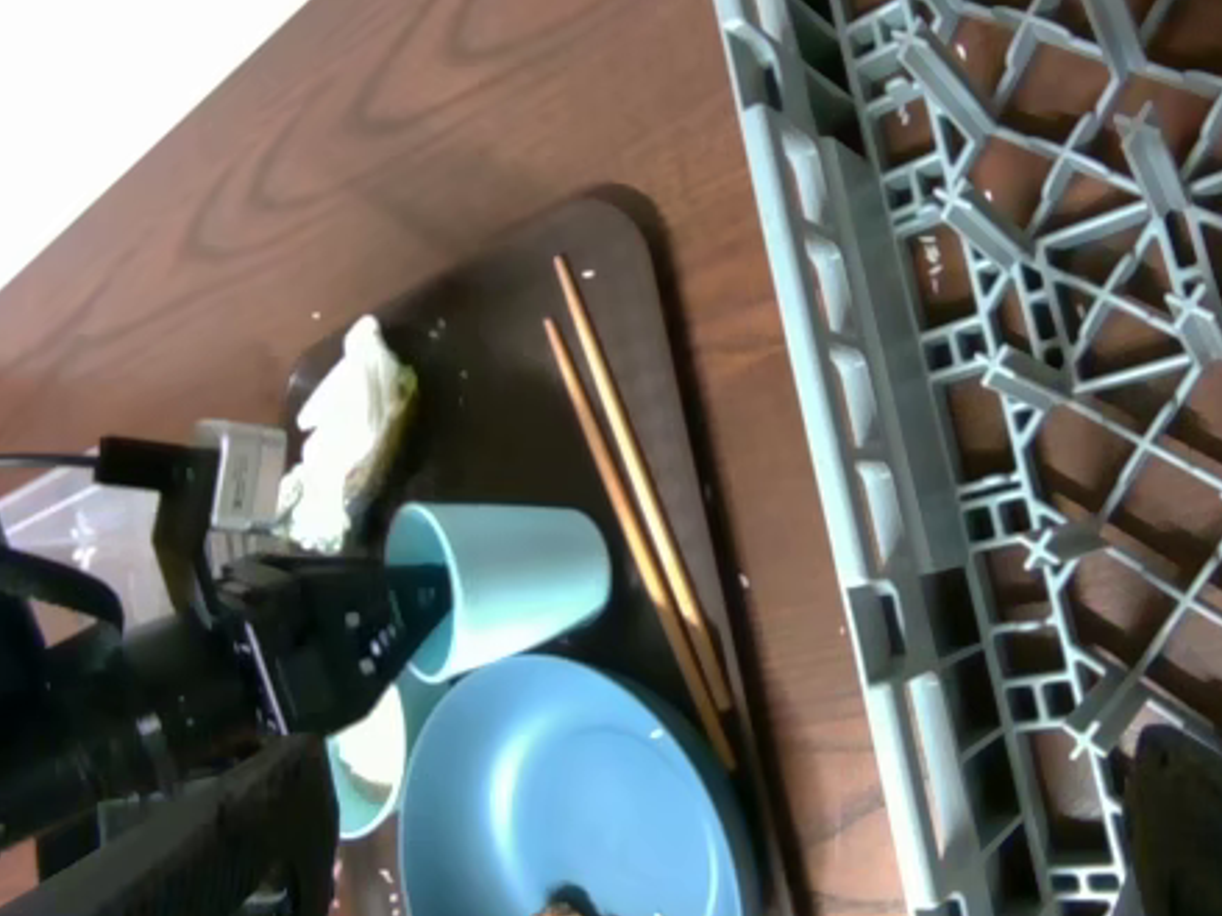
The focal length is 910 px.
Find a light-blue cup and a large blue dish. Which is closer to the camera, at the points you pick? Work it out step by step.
Light-blue cup: pixel (519, 552), depth ≈ 39.9 cm
Large blue dish: pixel (569, 794), depth ≈ 45.1 cm
Comparison: 39.9 < 45.1
Closer to the camera: light-blue cup
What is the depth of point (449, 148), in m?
0.515
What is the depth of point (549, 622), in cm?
41.6
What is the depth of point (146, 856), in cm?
6.7
